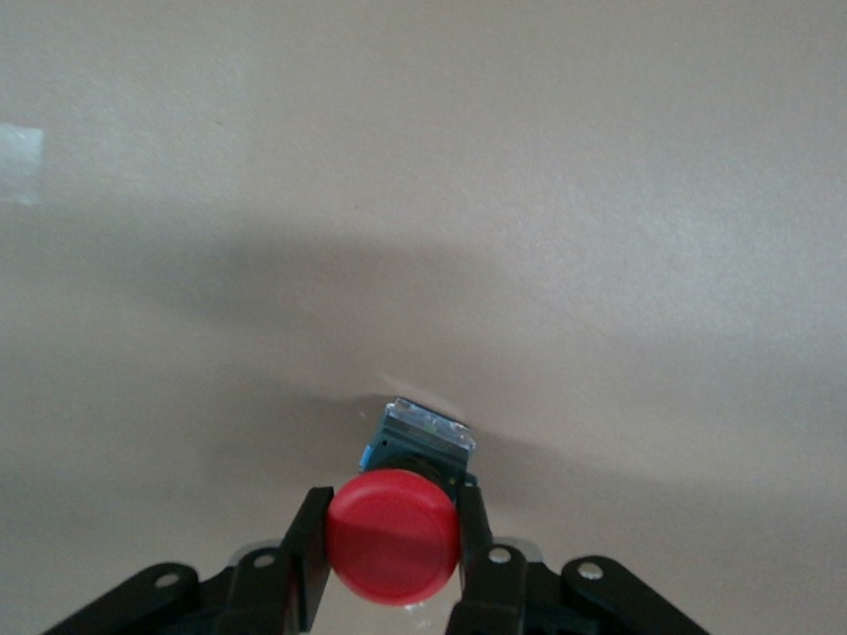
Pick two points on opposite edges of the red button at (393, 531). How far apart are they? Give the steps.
Physical span ≈ 4.0 cm
Endpoints: (393, 470), (393, 603)
Span in the image = 603 − 470 = 133 px
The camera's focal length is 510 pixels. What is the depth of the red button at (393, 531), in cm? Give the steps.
Distance = focal length × physical span / span in the image = 510 × 4.0 / 133 = 15.3 cm
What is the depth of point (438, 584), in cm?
15.1
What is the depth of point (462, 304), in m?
0.205
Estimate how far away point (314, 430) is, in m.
0.218
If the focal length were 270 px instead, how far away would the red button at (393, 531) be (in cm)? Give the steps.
Distance = focal length × physical span / span in the image = 270 × 4.0 / 133 = 8.1 cm
